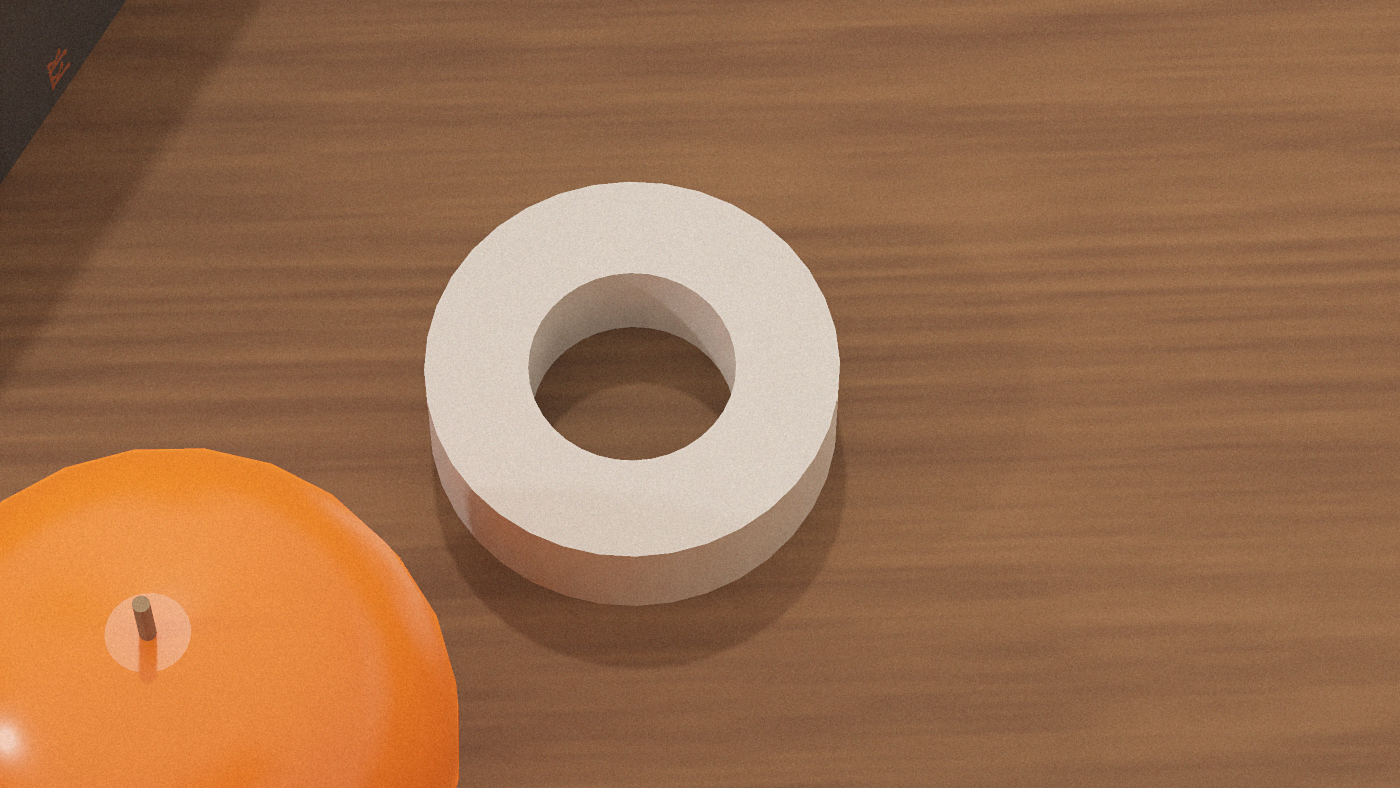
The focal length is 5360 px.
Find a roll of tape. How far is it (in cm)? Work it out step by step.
Location: (591, 289)
Endpoints: (613, 183), (655, 603)
Size in the image = √((655 - 613)² + (603 - 183)²) = 422 px
Real size ≈ 6.7 cm
Distance from the camera = focal length × real size / size in the image = 5360 × 6.7 / 422 = 85.1 cm
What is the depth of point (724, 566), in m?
0.82
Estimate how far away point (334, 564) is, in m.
0.76
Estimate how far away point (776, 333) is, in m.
0.83
